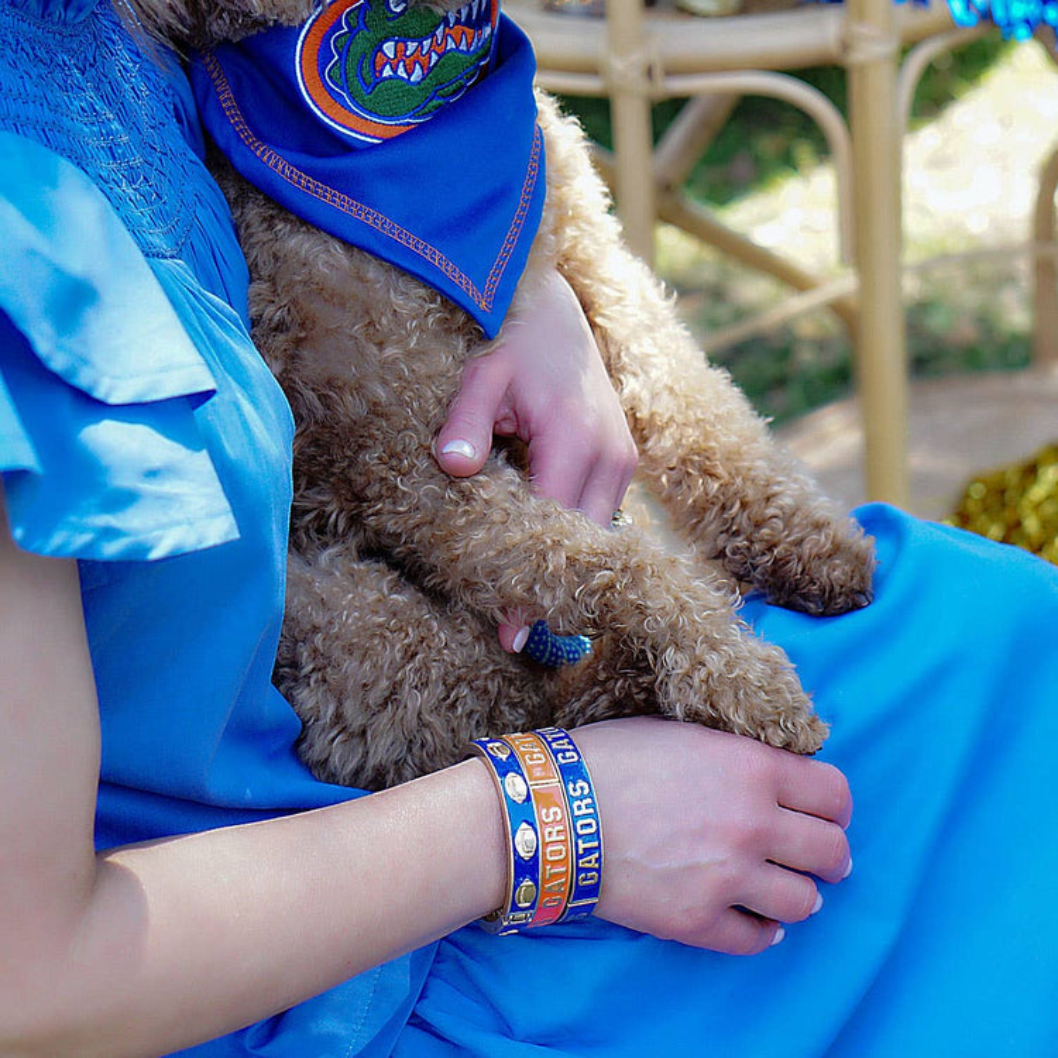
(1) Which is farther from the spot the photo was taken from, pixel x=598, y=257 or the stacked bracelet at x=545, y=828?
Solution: Pixel x=598, y=257.
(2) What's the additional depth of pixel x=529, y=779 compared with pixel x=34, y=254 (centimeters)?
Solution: 8 cm.
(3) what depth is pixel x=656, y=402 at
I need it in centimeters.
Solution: 80 cm.
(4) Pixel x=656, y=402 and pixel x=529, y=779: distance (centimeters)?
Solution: 23 cm.
